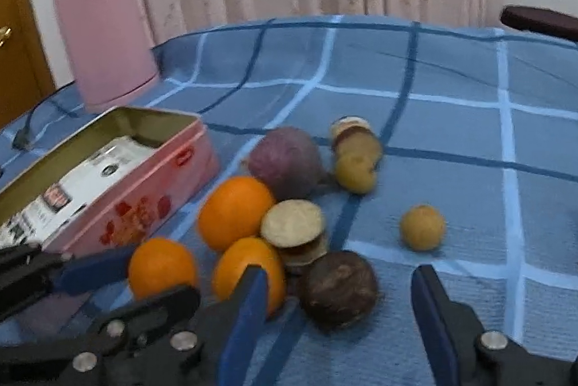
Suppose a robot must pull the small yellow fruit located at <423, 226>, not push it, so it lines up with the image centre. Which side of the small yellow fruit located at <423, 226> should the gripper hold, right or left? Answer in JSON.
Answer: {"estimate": "left"}
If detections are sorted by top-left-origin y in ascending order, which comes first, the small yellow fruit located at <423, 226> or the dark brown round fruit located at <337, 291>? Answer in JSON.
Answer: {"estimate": "the small yellow fruit"}
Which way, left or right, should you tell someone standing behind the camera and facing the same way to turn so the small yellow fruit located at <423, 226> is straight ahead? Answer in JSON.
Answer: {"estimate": "right"}
